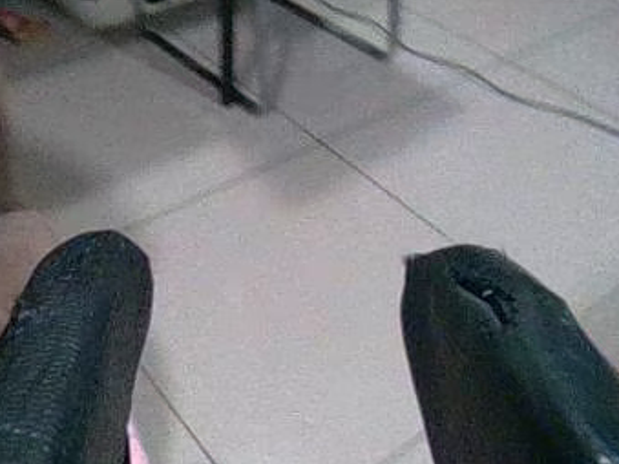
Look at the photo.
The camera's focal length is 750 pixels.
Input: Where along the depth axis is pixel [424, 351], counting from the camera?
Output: 0.094 meters
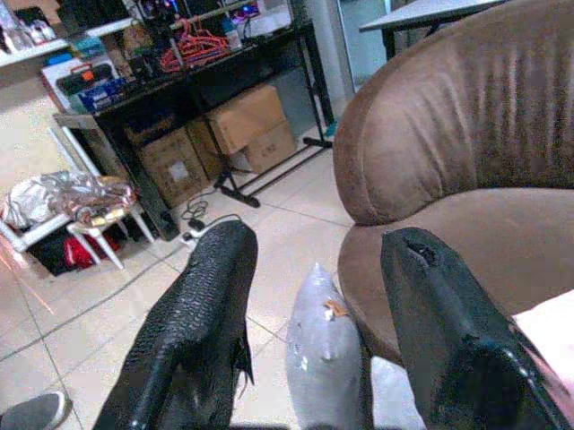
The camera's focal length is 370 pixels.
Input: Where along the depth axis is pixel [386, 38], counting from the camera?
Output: 1.172 meters
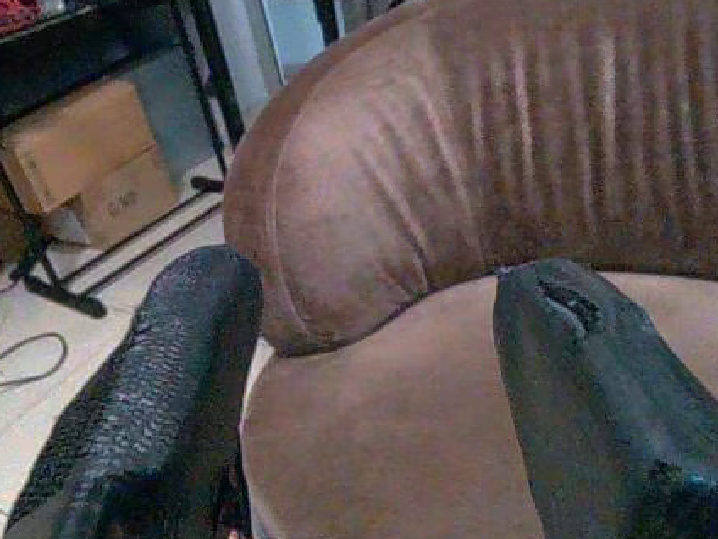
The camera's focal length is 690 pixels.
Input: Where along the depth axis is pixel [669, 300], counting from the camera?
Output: 0.805 meters
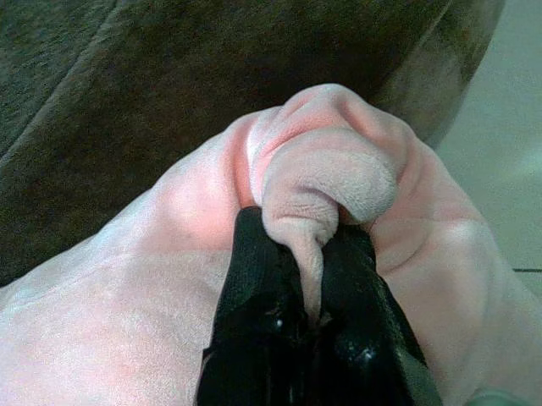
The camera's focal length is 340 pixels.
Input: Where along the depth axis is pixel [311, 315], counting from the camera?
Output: 0.064 meters
